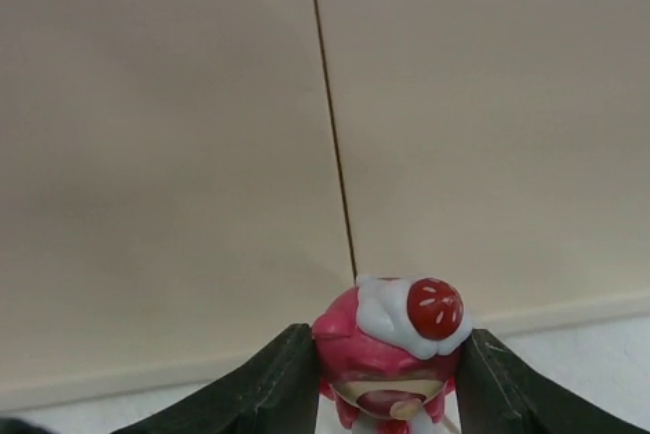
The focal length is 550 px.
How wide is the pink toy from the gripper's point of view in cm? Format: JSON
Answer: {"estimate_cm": 3.6}
